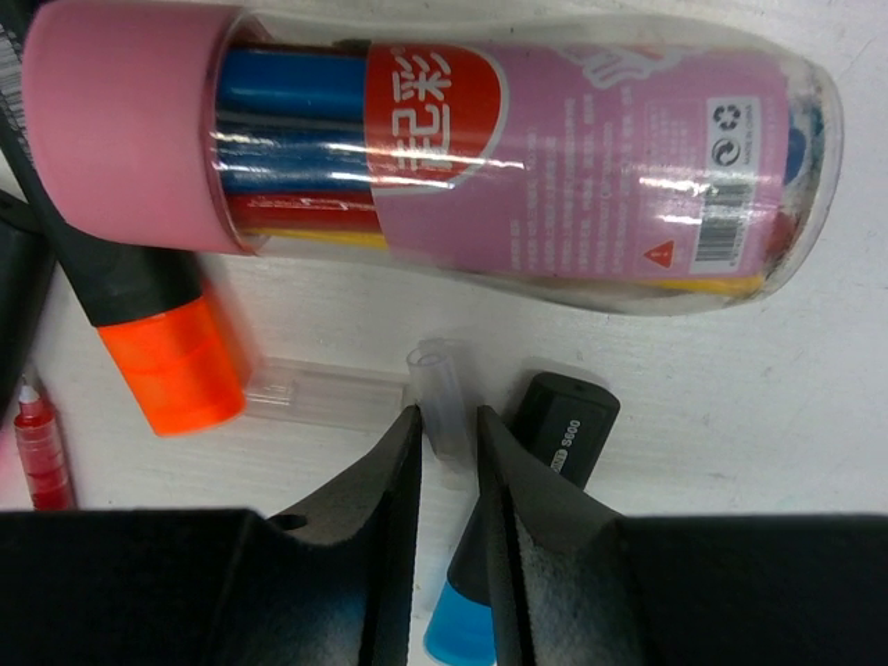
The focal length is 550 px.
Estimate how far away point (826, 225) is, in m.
0.125
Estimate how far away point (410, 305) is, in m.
0.137
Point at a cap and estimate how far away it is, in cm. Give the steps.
Location: (174, 361)
Edge pixels: (130, 388), (224, 347)
Span in the image = sqrt((224 - 130)**2 + (388 - 347)**2) = 103 px
True span ~ 2.5 cm
Depth = focal length * true span / span in the image = 550 * 2.5 / 103 = 13.3 cm
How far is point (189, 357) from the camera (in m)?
0.129
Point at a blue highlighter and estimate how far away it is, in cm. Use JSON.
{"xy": [565, 416], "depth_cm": 13.7}
